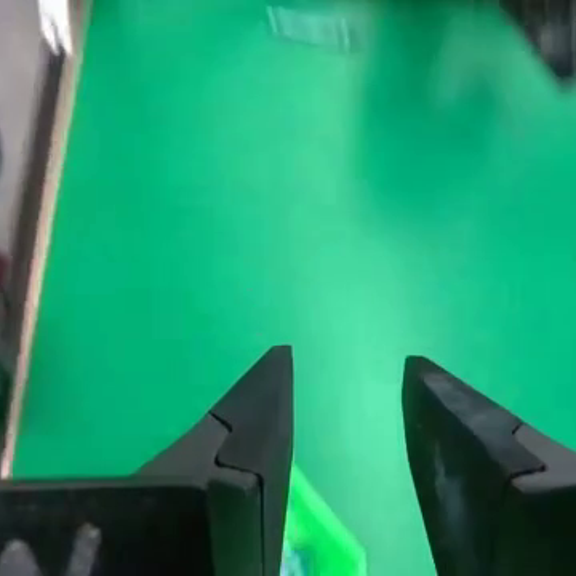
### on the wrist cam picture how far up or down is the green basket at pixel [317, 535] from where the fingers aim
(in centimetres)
21.0 cm down in the tool frame.

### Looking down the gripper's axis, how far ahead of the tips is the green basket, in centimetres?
It's 16.1 cm.

